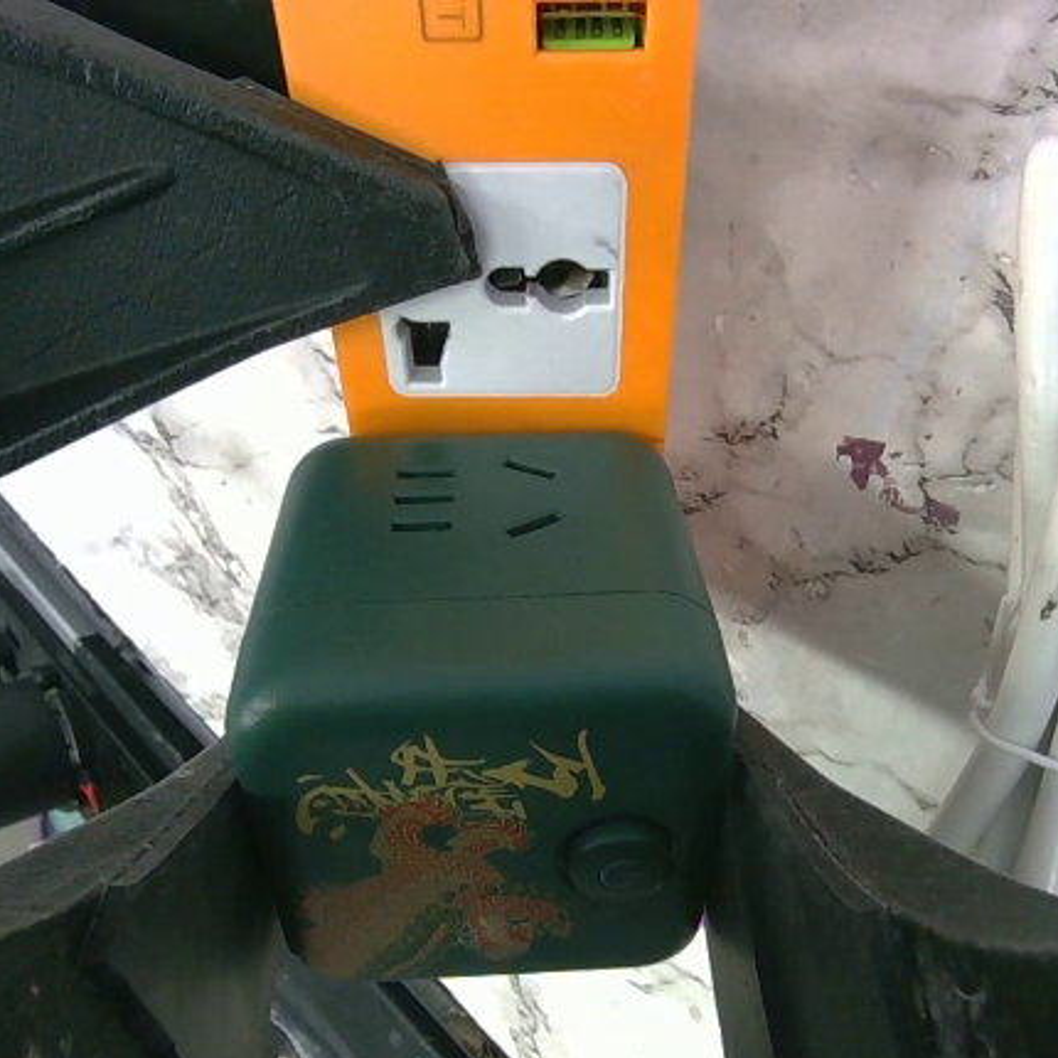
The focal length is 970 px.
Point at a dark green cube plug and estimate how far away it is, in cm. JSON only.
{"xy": [483, 707], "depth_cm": 10.1}
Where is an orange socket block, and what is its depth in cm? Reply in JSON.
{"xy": [451, 79], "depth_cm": 11.3}
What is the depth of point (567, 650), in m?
0.10
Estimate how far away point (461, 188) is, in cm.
12.2
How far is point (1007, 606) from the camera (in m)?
0.14
